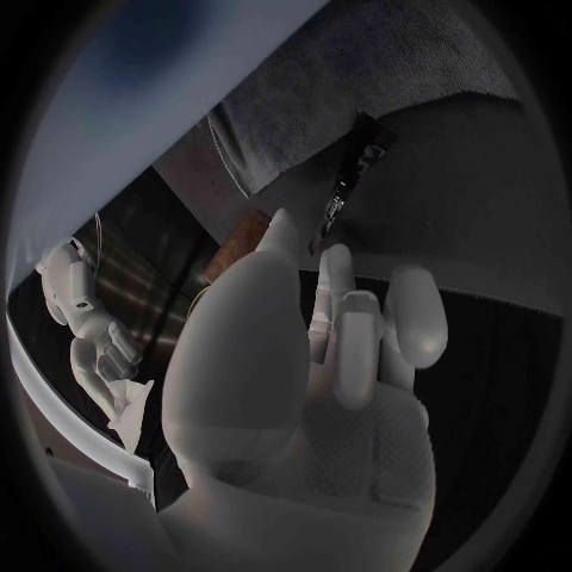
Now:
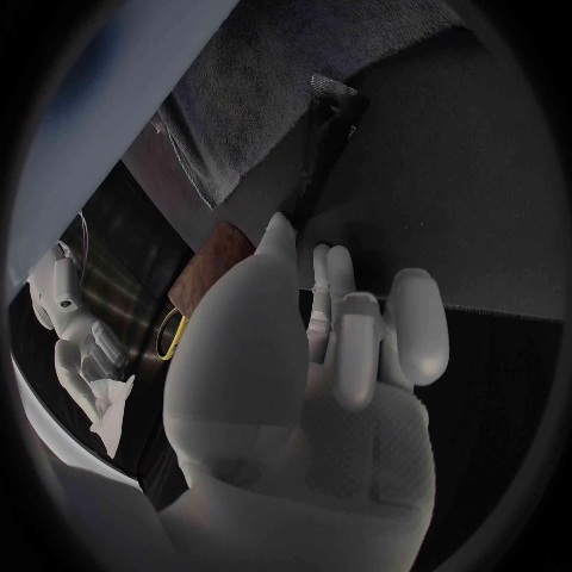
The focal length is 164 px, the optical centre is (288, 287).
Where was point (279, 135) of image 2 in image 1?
[322, 145]
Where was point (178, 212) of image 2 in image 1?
[201, 199]
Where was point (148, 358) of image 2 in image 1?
[162, 341]
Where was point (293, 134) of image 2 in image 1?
[333, 146]
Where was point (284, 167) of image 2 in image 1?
[321, 170]
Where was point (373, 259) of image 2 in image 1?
[389, 248]
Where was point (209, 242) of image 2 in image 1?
[241, 228]
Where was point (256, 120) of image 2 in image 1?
[302, 130]
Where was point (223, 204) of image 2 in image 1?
[257, 194]
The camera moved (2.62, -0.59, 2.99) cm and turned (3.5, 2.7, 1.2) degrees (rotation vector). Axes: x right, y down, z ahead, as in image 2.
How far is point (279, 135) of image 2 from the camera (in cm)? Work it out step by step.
In image 1: (322, 145)
Lens distortion: too large to triangulate
Depth by eye ~ 8.9 cm
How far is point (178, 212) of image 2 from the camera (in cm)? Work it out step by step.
In image 1: (201, 199)
Lens distortion: too large to triangulate
Depth by eye ~ 33.6 cm
